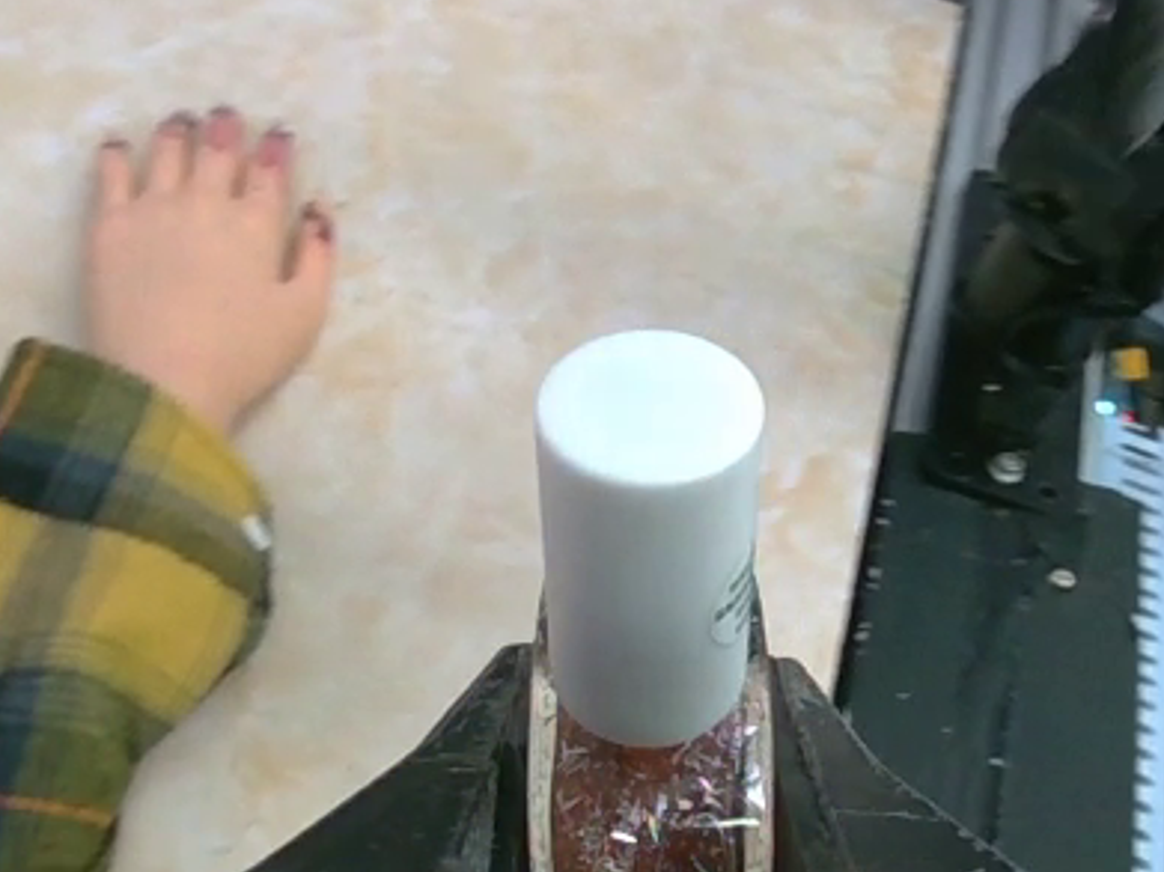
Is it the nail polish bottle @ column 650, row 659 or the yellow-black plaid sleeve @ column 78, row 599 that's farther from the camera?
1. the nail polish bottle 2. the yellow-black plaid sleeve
2

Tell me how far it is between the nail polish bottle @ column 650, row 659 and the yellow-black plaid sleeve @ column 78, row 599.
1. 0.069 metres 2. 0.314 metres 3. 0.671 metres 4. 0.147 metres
2

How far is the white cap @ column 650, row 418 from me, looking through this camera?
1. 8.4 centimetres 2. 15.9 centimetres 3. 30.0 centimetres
1

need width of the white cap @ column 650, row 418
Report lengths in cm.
1.5 centimetres

